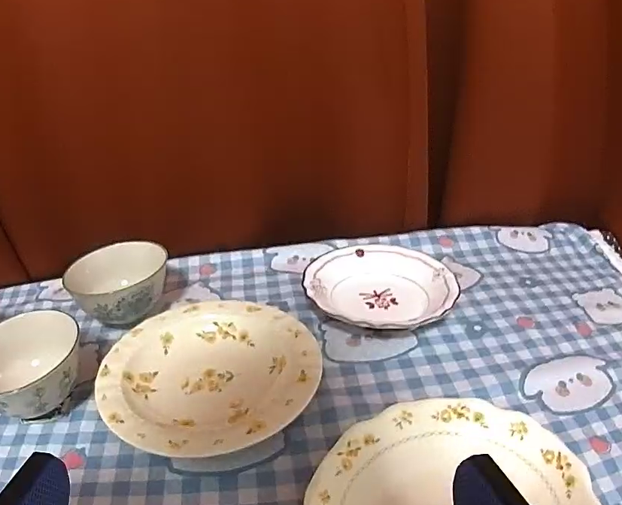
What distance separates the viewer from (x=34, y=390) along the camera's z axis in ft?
1.043

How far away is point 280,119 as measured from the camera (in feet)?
1.847

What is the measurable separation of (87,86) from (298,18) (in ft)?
0.861

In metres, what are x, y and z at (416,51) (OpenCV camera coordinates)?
(0.134, -0.253, 0.531)

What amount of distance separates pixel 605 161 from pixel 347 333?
1.789ft

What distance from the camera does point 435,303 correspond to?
19.73 inches

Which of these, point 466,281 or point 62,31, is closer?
point 62,31

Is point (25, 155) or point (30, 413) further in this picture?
point (25, 155)

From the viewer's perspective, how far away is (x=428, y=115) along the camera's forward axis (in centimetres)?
59.8

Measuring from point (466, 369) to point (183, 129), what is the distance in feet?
1.393

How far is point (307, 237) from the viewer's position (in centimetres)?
65.7

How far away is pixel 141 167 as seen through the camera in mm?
562

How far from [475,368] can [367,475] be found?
7.02 inches

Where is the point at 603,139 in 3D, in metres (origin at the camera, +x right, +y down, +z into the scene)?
(0.484, -0.205, 0.643)

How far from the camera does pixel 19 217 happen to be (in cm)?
55.5

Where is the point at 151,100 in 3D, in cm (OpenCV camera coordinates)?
(-18.7, -19.1, 52.1)

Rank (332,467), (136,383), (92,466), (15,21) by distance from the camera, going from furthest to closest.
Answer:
1. (15,21)
2. (136,383)
3. (92,466)
4. (332,467)

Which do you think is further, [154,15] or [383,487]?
[154,15]

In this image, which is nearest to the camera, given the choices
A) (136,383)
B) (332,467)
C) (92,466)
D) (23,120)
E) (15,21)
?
(332,467)

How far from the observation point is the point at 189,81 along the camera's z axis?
20.36 inches

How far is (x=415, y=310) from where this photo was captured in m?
0.505

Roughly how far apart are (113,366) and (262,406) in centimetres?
14.8

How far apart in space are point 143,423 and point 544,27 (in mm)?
695
